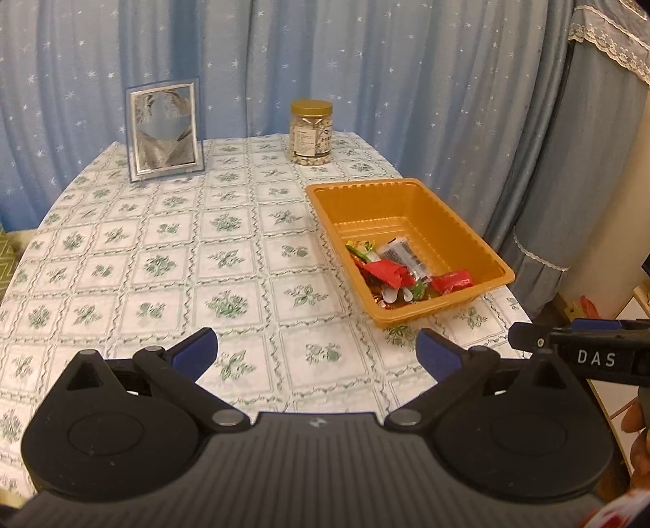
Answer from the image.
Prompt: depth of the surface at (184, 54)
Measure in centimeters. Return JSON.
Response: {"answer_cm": 67.6}

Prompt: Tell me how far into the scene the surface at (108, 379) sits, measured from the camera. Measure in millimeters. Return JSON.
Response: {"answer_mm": 65}

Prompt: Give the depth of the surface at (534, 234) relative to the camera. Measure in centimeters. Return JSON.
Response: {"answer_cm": 108.8}

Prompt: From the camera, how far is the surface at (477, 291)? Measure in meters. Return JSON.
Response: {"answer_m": 0.310}

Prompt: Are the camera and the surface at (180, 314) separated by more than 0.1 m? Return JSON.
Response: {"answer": true}

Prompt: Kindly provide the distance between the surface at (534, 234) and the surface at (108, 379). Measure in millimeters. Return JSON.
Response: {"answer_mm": 1448}

